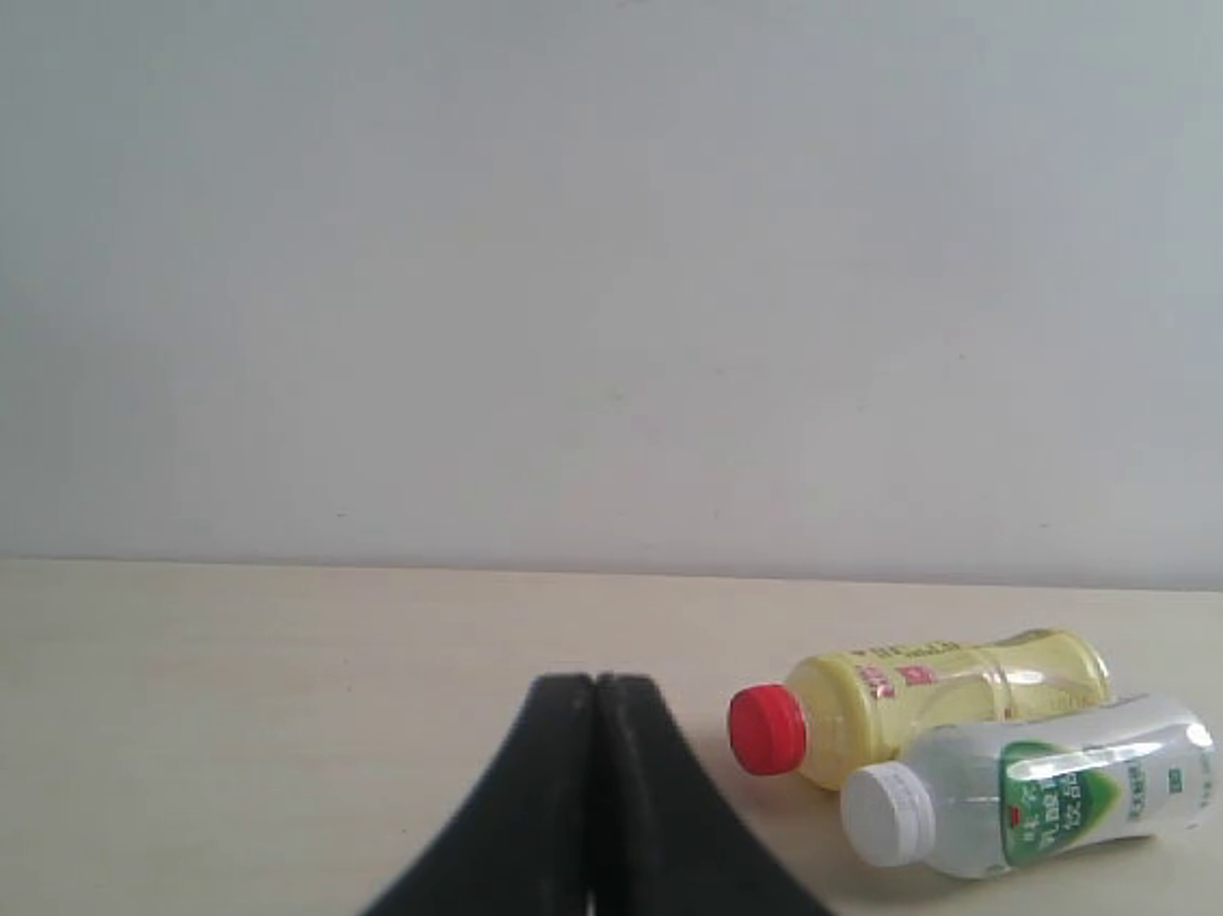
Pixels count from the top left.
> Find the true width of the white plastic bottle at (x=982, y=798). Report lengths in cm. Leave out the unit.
5.6
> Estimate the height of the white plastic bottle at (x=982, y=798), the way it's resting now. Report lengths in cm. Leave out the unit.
6.3
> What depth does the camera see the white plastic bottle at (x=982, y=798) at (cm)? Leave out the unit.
43.6
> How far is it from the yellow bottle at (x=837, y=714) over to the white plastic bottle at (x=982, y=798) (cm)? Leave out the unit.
7.4
